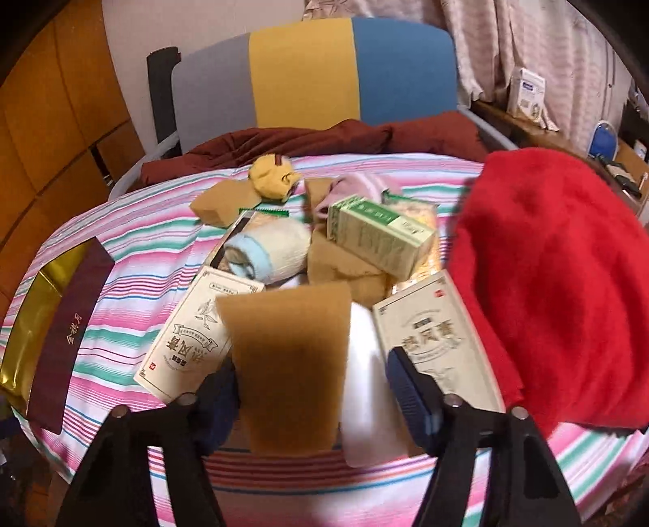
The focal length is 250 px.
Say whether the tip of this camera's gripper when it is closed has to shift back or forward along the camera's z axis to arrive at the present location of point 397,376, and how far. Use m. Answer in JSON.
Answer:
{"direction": "back", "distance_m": 0.031}

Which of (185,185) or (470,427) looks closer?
(470,427)

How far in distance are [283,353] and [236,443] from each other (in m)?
0.10

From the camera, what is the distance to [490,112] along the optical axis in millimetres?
641

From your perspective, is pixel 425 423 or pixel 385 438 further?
pixel 385 438

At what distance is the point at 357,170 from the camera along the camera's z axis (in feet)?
1.10

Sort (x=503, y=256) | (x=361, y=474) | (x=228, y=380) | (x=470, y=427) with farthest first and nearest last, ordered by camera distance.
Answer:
1. (x=503, y=256)
2. (x=361, y=474)
3. (x=228, y=380)
4. (x=470, y=427)

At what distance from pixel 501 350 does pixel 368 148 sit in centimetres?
36.5

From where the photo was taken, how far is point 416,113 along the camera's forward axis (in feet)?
2.26

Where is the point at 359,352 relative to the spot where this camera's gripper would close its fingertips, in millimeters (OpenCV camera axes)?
(21, 1, 1)

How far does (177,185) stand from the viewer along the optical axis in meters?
0.40

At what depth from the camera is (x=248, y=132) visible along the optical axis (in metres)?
0.49

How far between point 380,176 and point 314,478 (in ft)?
0.82

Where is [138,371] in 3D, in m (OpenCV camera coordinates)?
(-0.113, 0.056, 0.118)

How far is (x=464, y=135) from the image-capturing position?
13.41 inches

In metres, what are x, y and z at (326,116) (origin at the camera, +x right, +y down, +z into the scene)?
(0.028, -0.591, 0.745)

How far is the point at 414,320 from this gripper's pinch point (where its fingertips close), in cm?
5.6

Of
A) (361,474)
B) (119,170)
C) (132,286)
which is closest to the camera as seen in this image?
(361,474)

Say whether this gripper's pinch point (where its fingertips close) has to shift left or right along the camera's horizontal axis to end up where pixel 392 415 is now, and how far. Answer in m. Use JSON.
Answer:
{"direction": "right", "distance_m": 0.035}

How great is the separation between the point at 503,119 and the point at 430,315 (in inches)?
39.51

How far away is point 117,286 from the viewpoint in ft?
0.79

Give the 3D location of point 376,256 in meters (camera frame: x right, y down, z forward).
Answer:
(0.040, -0.018, 0.167)

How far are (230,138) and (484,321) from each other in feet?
2.16

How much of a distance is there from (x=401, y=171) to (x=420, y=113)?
2.019ft

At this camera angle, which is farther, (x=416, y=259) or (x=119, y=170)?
(x=119, y=170)

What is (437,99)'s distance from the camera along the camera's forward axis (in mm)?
639

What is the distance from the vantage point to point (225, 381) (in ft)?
0.27
